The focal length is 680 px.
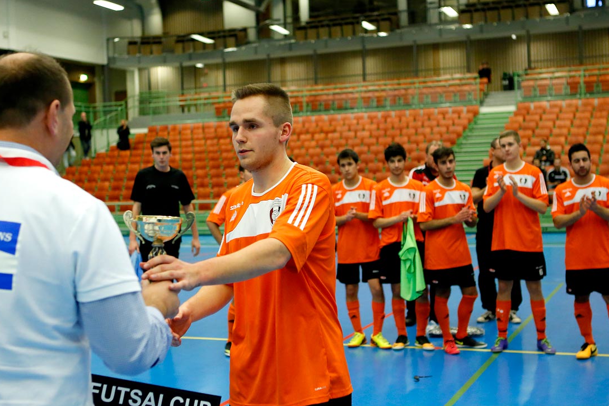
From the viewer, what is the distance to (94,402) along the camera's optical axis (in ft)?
6.32

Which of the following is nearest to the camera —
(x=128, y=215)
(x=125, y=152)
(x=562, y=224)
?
(x=128, y=215)

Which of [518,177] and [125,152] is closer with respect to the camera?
[518,177]

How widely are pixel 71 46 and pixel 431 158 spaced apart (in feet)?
80.0

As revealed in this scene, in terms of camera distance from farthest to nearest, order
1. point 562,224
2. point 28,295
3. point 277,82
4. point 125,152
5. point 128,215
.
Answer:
point 277,82 > point 125,152 > point 562,224 > point 128,215 > point 28,295

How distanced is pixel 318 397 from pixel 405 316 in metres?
5.25

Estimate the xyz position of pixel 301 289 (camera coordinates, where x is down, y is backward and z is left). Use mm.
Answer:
(305, -2410, 10)

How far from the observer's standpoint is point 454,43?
28.7 m

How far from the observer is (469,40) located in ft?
88.9

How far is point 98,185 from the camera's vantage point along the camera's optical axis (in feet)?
72.3

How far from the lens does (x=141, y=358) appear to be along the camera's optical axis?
157 cm

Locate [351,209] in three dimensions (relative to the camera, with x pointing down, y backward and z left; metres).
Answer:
(0.06, -7.05, -0.48)

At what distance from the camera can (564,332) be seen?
288 inches

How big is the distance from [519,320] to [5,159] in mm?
7280

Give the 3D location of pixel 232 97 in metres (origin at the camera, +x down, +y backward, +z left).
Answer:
(-0.42, -2.67, 0.28)

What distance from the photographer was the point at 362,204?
728 centimetres

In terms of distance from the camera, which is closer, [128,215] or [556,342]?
[128,215]

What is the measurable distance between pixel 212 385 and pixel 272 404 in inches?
137

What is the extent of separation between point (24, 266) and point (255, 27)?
29.9 meters

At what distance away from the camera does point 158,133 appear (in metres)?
25.3

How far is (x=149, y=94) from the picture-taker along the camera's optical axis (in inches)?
1189

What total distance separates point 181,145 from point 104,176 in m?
2.84

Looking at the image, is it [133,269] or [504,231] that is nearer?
[133,269]
